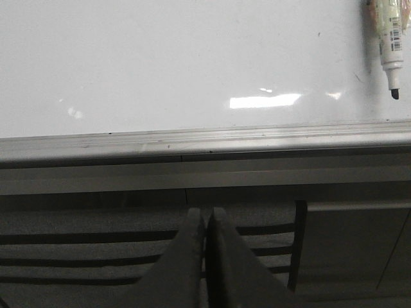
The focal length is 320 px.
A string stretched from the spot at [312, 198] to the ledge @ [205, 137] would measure 15.0 cm.
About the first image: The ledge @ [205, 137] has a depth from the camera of 25.2 cm.
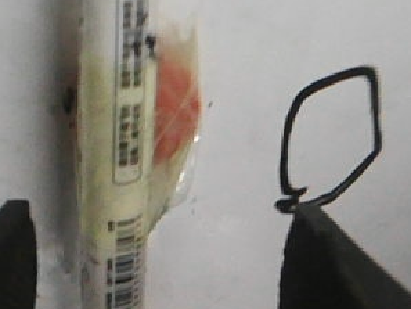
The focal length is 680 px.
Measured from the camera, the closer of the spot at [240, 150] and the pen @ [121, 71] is the pen @ [121, 71].
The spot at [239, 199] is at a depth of 18.8 cm.
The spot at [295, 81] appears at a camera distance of 17.3 cm.
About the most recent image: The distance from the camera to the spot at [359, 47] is 17.4 cm.
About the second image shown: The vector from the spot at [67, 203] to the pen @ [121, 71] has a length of 5.2 cm.
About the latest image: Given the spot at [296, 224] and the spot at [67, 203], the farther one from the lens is the spot at [67, 203].
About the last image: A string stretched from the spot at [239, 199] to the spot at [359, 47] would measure 5.1 cm.
